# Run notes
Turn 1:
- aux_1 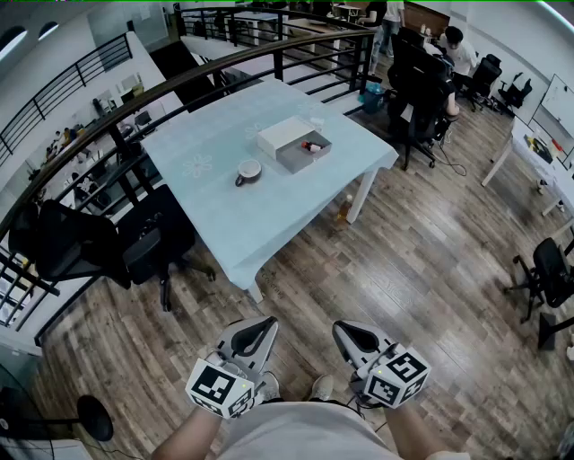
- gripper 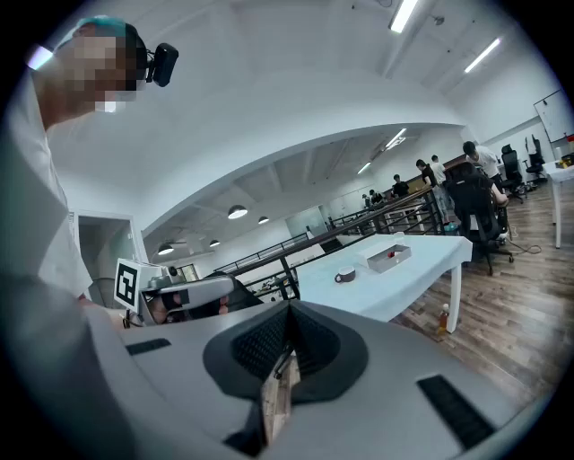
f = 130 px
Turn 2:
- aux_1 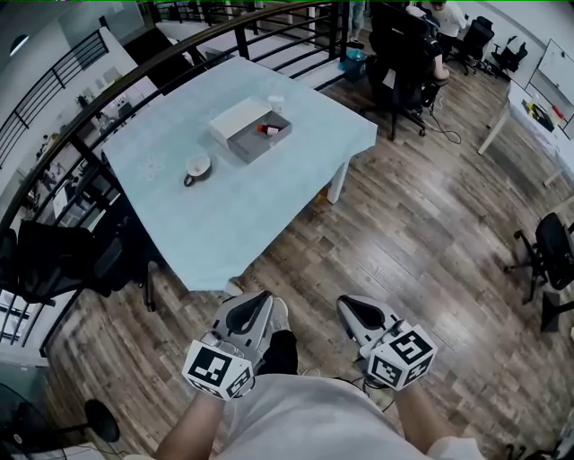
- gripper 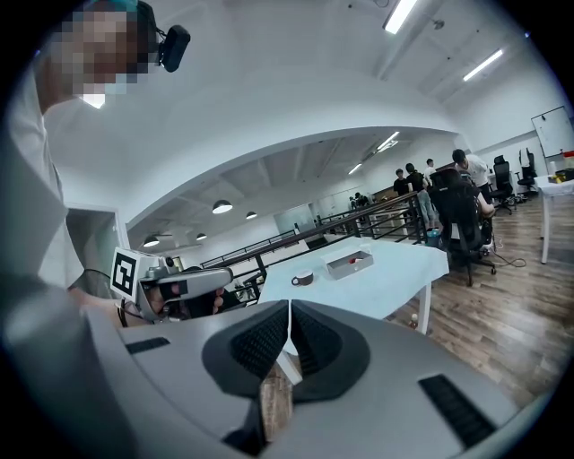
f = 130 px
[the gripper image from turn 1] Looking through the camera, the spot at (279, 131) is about 157 cm away.
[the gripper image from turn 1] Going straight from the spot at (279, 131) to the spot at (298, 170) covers 412 cm.
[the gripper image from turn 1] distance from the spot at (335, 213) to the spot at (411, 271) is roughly 713 cm
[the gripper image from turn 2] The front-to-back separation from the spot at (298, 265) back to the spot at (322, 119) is 37 cm.
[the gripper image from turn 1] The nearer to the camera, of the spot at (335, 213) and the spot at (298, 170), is the spot at (298, 170).
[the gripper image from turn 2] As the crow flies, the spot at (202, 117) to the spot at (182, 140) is 45 cm.
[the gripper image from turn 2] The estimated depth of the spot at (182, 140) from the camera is 146 cm.
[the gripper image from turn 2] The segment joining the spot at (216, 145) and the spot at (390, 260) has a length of 219 cm.
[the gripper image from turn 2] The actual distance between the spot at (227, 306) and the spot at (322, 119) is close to 261 cm.
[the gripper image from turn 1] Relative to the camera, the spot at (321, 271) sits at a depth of 109 cm.
